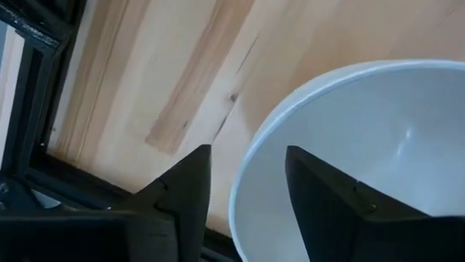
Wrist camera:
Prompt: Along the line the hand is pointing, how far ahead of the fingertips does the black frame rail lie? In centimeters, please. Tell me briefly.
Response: Estimated 6.9 cm.

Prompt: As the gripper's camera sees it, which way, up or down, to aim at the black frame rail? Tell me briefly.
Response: Up from the camera's view.

